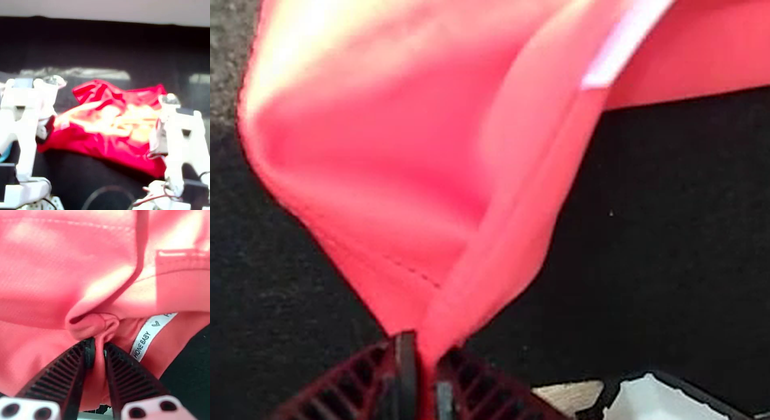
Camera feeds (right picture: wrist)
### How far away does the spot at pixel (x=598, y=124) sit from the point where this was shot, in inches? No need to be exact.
6 inches

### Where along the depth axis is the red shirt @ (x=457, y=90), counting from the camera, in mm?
140 millimetres

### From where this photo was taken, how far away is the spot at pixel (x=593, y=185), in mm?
171 millimetres

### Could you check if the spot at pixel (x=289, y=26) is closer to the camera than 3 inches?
No

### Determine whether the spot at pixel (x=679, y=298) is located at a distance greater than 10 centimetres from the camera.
Yes

